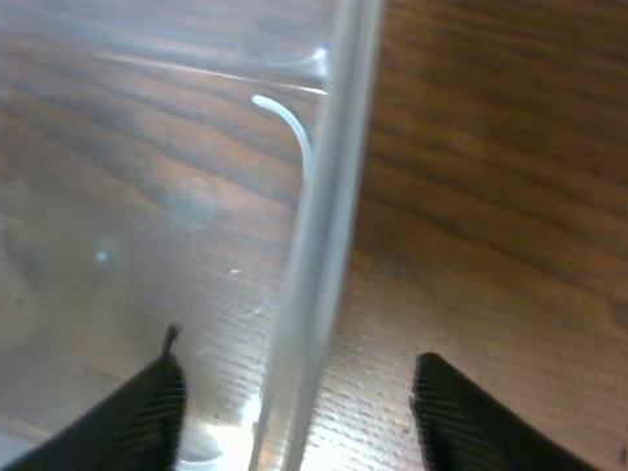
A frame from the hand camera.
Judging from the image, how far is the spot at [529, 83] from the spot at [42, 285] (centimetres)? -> 20.5 cm
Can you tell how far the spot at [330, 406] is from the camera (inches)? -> 6.0 in
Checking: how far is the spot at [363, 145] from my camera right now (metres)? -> 0.156 m
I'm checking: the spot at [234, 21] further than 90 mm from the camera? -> Yes
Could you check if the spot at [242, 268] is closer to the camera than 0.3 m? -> Yes
